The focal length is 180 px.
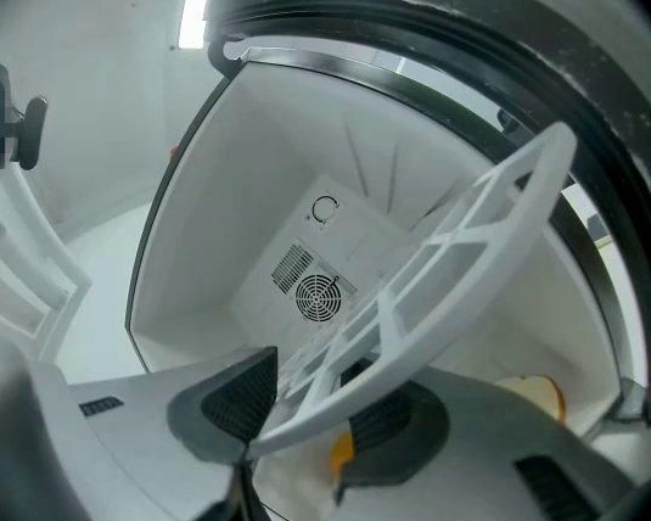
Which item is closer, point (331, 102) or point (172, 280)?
point (331, 102)

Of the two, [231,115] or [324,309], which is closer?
[231,115]

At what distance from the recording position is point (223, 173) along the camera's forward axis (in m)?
0.167

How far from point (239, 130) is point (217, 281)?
0.787 ft

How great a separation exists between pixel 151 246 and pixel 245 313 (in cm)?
24.5

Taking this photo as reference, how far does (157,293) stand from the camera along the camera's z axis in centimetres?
18.9

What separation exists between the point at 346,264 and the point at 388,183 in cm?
15.7

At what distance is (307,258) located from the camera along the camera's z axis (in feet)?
1.026

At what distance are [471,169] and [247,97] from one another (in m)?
0.184

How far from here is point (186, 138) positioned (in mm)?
123

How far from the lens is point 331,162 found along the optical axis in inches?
8.29

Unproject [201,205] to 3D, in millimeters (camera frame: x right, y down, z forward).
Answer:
(-135, -61, 171)

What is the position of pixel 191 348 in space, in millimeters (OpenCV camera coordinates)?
(-215, 145, 237)

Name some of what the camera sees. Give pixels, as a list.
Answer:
- shelf (456,247)

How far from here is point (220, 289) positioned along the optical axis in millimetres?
308

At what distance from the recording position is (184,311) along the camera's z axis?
0.839 feet

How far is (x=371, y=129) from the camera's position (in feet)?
0.323

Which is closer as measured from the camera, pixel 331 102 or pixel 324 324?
pixel 331 102
